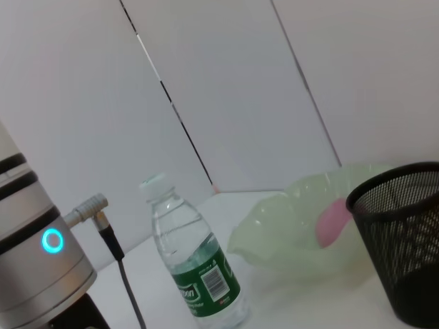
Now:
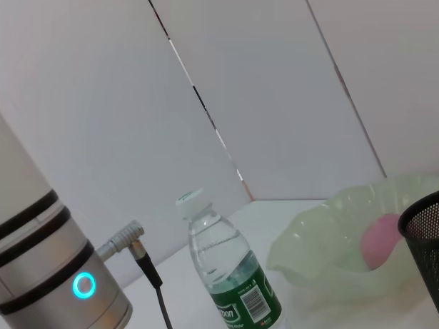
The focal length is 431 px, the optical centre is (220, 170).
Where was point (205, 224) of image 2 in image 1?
[168, 207]
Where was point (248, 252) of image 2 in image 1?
[209, 234]
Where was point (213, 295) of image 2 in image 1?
[174, 275]
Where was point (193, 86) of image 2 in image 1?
[160, 81]
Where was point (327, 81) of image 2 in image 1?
[287, 74]
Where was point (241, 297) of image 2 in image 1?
[202, 276]
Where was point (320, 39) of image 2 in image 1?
[281, 34]
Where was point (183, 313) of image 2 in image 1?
[146, 299]
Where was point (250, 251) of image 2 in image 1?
[211, 233]
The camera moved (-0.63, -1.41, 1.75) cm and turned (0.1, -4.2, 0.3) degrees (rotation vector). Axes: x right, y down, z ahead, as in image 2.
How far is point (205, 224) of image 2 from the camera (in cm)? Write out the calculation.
Same point in image 1: (168, 207)
Lens distortion: small
With the camera's turn undone = (168, 207) rotated by (-0.1, 4.2, -0.3) degrees = (200, 208)
Parallax in y = 208 - 224 = -16 px
Pixels from centre = 208 - 170 = 38 px
Depth = (focal length · move down - pixels from centre · move ahead) / parallax = (431 · (-1.41) - 38 · 1.75) / (-16) = (-607.71 - 66.5) / (-16) = -674.21 / (-16) = 42.1 cm
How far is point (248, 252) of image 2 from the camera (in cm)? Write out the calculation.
Same point in image 1: (209, 234)
Lens distortion: small
With the camera's turn undone = (209, 234) rotated by (-0.1, 4.2, -0.3) degrees = (241, 235)
Parallax in y = 235 - 252 = -17 px
Pixels from centre = 235 - 170 = 65 px
Depth = (focal length · move down - pixels from centre · move ahead) / parallax = (431 · (-1.41) - 65 · 1.75) / (-17) = (-607.71 - 113.75) / (-17) = -721.46 / (-17) = 42.4 cm
